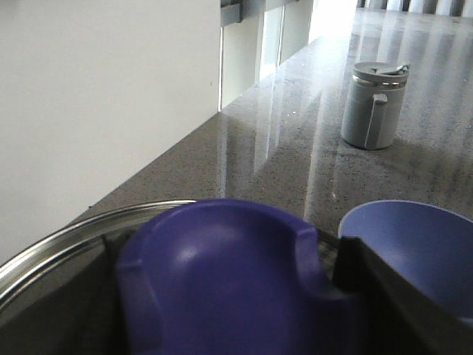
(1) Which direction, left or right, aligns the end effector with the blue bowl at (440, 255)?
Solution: right
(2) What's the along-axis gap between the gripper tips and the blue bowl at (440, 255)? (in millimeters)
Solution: 227 millimeters
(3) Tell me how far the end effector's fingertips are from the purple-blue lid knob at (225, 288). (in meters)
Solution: 0.024 meters
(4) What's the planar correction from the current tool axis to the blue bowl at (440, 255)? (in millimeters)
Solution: right by 190 millimeters and down by 160 millimeters
